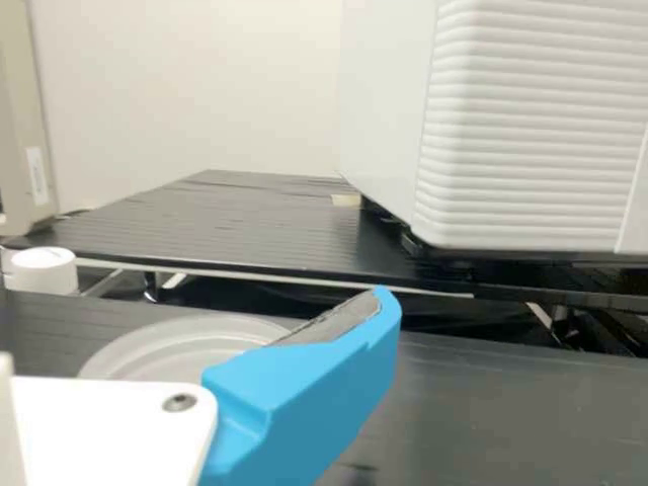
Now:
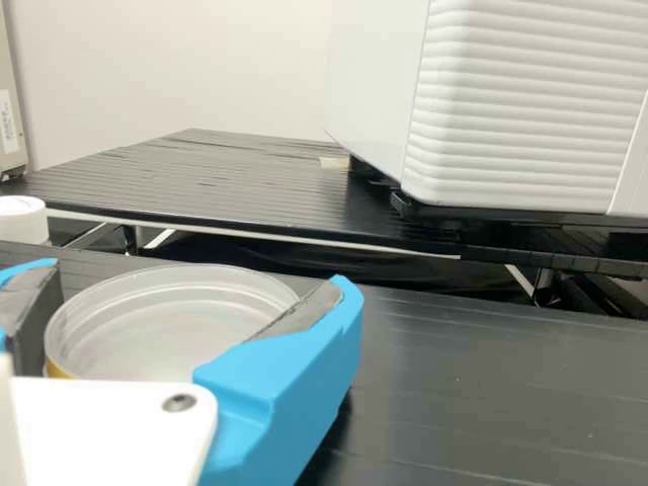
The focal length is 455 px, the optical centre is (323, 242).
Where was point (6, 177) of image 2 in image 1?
[37, 228]
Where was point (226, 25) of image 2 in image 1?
[239, 71]
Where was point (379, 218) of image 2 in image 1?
[391, 257]
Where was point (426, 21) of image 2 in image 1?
[429, 78]
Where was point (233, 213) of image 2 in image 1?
[250, 257]
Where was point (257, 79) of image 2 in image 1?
[270, 120]
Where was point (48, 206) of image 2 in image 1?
[76, 255]
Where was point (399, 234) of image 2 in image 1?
[412, 274]
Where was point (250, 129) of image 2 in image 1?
[264, 167]
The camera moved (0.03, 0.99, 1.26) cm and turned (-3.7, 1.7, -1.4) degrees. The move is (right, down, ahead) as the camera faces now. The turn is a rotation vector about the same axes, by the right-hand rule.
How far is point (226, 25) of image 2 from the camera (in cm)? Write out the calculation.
Same point in image 1: (239, 71)
Lens distortion: small
Corrected for the turn = (239, 71) rotated by (3.7, -1.7, 1.4) degrees = (227, 33)
Parallax in y = 33 - 25 = 8 px, too small to triangulate
Depth by eye ≈ 90.3 cm
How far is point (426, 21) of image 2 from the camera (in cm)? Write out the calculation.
Same point in image 1: (429, 78)
Lens distortion: small
Corrected for the turn = (429, 78) rotated by (3.7, -1.7, 1.4) degrees = (422, 48)
Parallax in y = 48 - 21 = 27 px
Pixels from centre = 48 - 242 = -194 px
Depth = (focal length * move down - pixels from centre * move ahead) / parallax = (455 * 0.99 - (-194) * 1.26) / 27 = (450.45 - (-244.44)) / 27 = 694.89 / 27 = 25.7 cm
